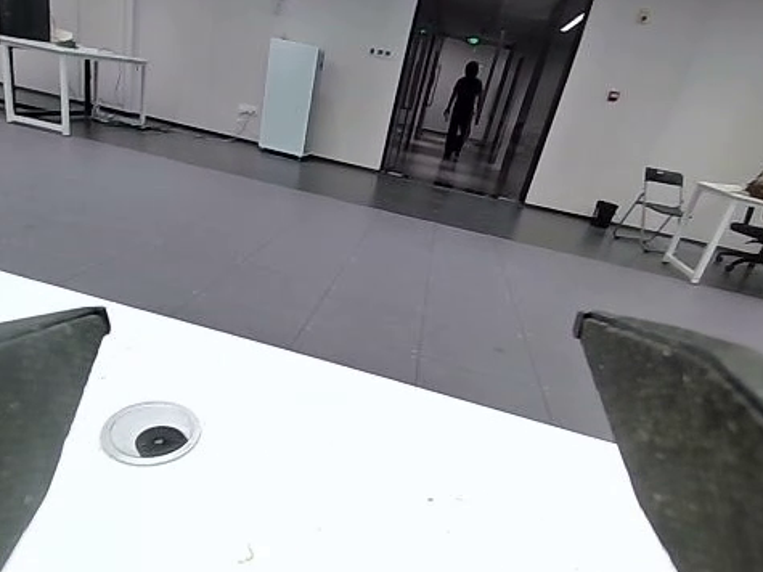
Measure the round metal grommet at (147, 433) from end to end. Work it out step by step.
Actual size: about 5.7 cm
Edges: (102, 433), (199, 433)
Size in pixels = 199 - 102 = 97 px
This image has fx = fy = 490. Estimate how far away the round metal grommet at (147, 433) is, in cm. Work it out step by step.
Depth = focal length * actual size / size in pixels = 490 * 5.7 / 97 = 28.8 cm
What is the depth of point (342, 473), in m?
0.306
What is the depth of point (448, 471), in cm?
32.7
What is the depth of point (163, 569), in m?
0.229
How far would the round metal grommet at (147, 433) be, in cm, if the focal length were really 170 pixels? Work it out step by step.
Depth = focal length * actual size / size in pixels = 170 * 5.7 / 97 = 10.0 cm
